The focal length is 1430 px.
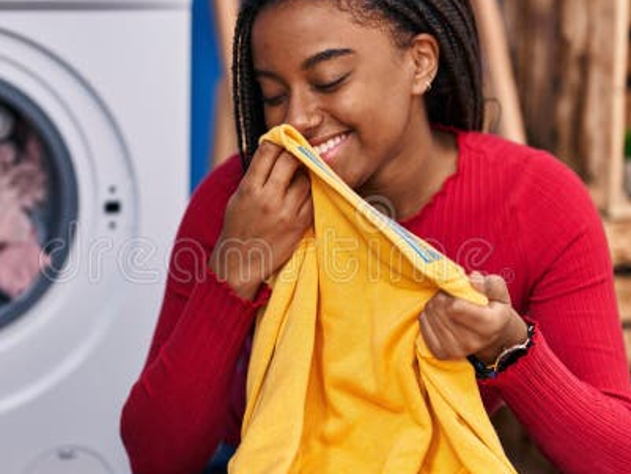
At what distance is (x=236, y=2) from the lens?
90.9 inches

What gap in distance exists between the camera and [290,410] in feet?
4.51

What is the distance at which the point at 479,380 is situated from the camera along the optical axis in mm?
1416

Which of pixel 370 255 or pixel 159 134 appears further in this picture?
pixel 159 134

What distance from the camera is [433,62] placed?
1527 millimetres

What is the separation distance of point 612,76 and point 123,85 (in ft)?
2.75

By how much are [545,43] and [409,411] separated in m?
1.29

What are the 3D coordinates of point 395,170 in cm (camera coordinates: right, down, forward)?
(9, -7, 154)

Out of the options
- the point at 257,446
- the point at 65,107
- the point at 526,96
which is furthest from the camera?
the point at 526,96

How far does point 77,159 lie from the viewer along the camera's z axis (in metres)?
2.02

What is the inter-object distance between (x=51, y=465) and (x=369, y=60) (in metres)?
0.93

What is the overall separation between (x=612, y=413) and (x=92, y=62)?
3.07 ft

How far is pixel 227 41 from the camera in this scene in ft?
7.37

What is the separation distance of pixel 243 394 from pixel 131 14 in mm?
650

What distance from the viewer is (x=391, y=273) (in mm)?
1378

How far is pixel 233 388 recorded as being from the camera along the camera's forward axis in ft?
5.47

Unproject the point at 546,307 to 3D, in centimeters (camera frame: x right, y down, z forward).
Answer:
(24, 7, 151)

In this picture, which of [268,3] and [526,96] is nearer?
[268,3]

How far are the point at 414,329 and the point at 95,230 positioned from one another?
0.80 meters

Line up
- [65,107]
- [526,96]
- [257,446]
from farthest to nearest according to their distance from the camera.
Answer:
[526,96] → [65,107] → [257,446]

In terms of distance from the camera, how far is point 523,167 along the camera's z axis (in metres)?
1.57

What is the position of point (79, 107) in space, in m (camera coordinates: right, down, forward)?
(-0.33, -0.18, 2.02)

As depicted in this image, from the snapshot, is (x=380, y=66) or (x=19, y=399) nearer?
(x=380, y=66)
